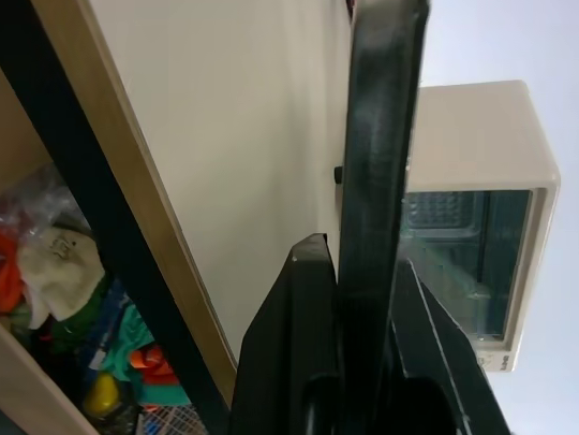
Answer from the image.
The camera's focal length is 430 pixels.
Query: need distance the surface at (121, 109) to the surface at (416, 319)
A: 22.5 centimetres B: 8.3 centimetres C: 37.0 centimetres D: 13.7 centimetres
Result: B
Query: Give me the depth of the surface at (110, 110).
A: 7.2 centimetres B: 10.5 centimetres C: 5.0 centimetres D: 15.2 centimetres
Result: B
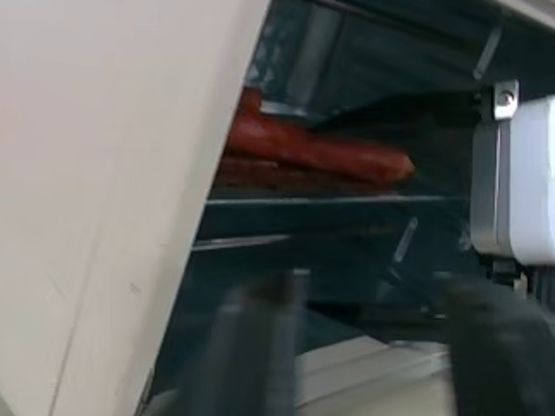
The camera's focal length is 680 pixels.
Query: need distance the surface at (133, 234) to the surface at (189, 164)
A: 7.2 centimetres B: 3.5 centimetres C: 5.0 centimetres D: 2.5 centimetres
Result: D
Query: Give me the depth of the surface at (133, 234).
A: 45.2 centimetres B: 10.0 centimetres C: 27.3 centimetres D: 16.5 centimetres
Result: D
